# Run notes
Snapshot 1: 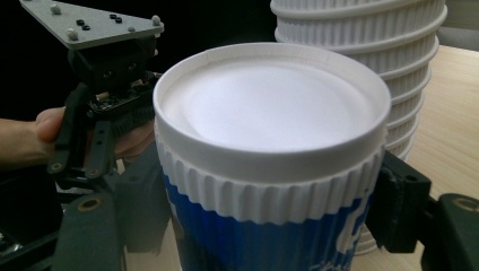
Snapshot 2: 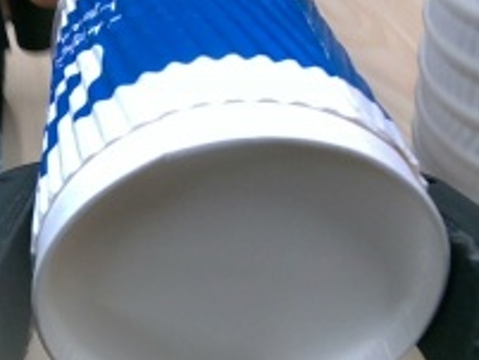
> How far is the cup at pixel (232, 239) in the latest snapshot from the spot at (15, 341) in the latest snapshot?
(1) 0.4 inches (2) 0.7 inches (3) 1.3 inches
3
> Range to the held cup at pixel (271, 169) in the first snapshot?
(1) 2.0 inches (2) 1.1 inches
1
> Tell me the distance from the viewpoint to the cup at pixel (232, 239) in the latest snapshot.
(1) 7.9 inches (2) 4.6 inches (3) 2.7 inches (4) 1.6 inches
3
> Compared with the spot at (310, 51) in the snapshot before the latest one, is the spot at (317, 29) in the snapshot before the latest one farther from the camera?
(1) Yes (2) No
1
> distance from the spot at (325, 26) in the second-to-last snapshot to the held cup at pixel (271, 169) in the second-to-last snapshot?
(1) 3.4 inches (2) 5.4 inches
1
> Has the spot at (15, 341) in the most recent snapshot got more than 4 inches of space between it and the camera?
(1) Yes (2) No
2
